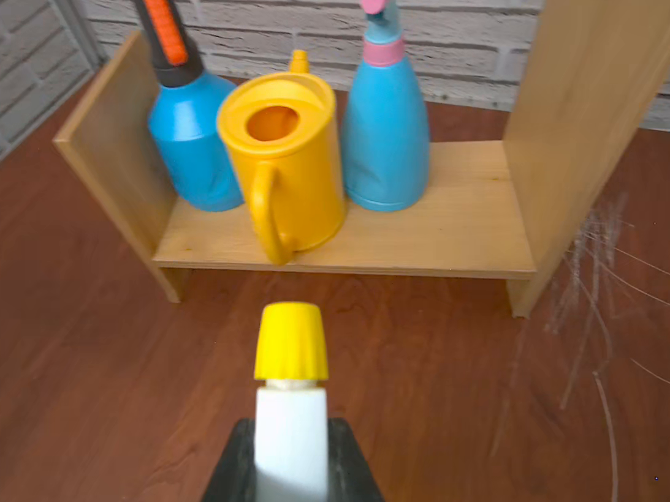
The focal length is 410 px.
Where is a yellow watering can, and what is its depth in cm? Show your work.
Pixel: (276, 117)
Endpoints: (237, 176), (337, 139)
Size in pixels = √((337 - 237)² + (176 - 139)²) = 107 px
Real size ≈ 8.6 cm
Distance = focal length · real size / size in pixels = 410 · 8.6 / 107 = 33.0 cm
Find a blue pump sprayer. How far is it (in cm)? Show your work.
Pixel: (386, 122)
Endpoints: (350, 92), (420, 92)
Size in pixels = 420 - 350 = 70 px
Real size ≈ 5.8 cm
Distance = focal length · real size / size in pixels = 410 · 5.8 / 70 = 34.0 cm
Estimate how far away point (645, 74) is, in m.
0.21
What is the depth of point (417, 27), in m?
0.57
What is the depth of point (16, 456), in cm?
39.3
